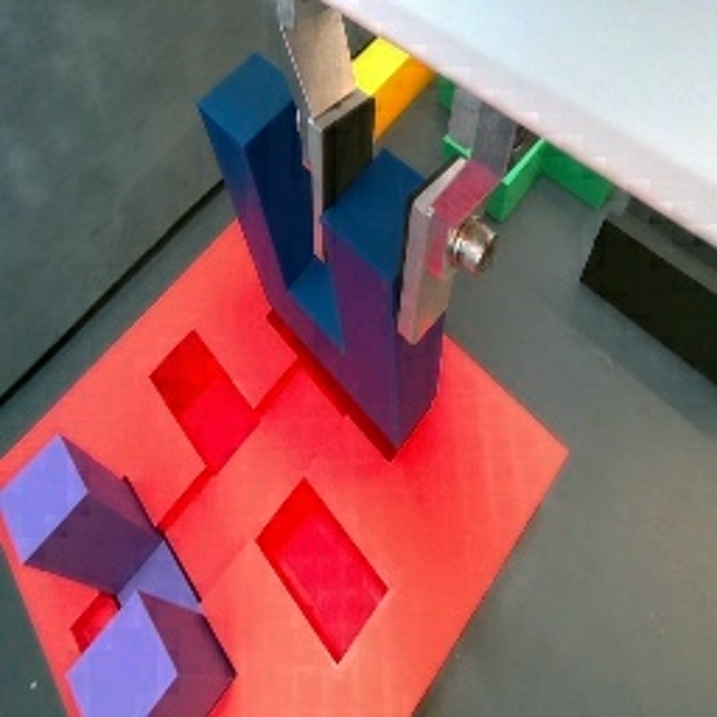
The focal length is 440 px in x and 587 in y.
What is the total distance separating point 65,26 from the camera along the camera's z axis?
12.86 inches

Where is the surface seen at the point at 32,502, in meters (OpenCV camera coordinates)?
(-0.131, 0.044, 0.179)

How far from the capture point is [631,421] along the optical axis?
272 millimetres

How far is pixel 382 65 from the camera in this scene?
376 mm

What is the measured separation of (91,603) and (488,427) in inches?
8.31

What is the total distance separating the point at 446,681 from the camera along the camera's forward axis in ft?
0.762

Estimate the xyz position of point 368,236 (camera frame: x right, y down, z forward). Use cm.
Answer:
(0.6, -3.0, 14.1)

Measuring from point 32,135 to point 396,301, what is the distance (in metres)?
0.330

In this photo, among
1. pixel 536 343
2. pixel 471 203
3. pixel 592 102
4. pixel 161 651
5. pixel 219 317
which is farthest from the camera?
pixel 536 343

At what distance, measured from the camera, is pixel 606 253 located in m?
0.284

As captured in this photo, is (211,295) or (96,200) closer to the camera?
(211,295)

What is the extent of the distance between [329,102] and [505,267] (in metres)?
0.226

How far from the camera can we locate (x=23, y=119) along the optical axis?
320mm

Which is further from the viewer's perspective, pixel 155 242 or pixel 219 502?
pixel 155 242

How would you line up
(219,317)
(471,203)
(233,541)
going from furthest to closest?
(219,317) > (233,541) > (471,203)

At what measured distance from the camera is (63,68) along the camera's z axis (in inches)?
12.93

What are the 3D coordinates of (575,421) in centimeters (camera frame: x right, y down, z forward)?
(14.3, 2.9, 27.7)

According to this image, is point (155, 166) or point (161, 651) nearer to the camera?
point (161, 651)

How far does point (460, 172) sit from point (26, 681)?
12.46 inches

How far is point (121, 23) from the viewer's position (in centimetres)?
34.3

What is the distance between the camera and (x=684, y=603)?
9.15 inches

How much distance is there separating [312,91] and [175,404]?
204 mm

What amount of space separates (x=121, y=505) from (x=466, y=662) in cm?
18.7
